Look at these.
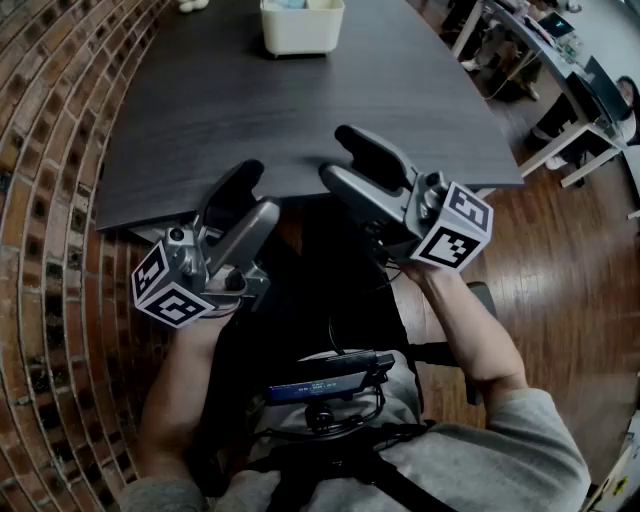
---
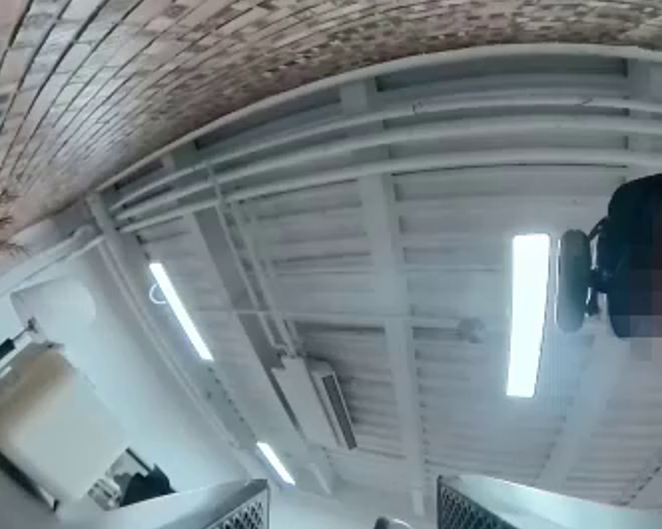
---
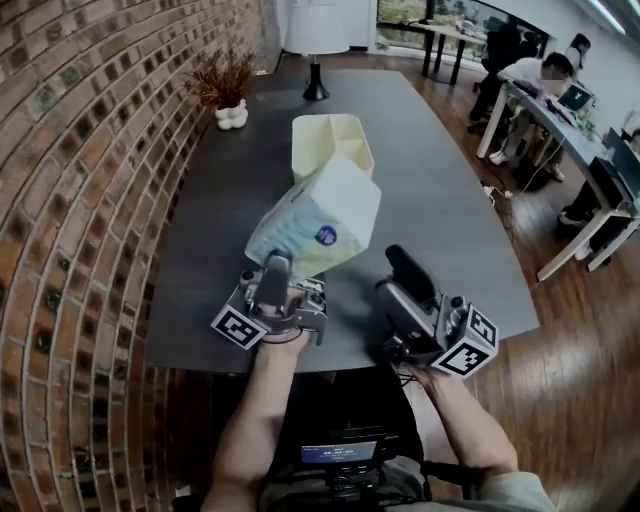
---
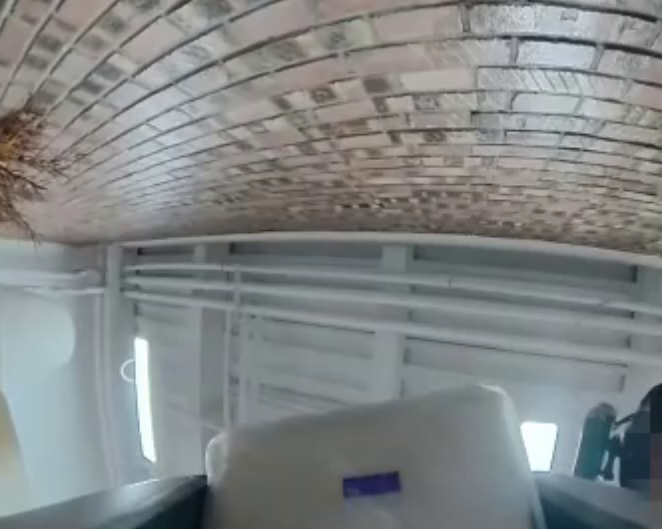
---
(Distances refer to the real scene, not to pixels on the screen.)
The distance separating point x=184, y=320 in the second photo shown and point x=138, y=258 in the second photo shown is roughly 1.10 m.
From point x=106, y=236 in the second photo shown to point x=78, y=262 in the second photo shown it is 0.65 m.
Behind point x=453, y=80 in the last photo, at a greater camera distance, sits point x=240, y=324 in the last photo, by 1.98 m.
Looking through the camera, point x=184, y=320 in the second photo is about 2.77 m away.
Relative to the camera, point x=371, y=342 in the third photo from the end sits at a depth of 2.66 m.
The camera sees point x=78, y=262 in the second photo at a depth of 3.03 m.
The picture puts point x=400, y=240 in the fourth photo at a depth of 1.69 m.
